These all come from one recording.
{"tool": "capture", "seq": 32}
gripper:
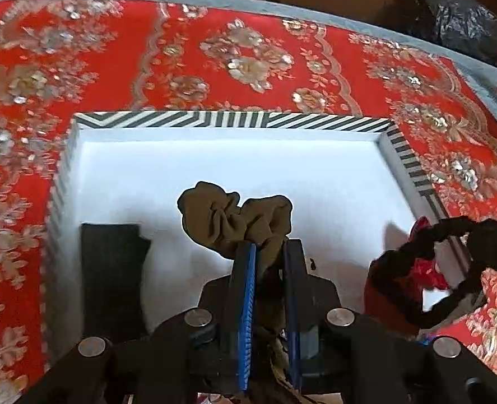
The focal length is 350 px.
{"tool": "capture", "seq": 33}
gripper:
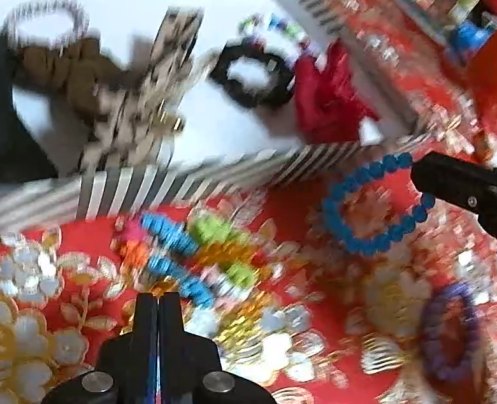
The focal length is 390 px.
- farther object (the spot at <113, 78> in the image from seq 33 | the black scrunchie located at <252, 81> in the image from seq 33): black scrunchie located at <252, 81> in the image from seq 33
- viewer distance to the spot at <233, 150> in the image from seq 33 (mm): 222
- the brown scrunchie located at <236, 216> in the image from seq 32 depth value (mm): 135
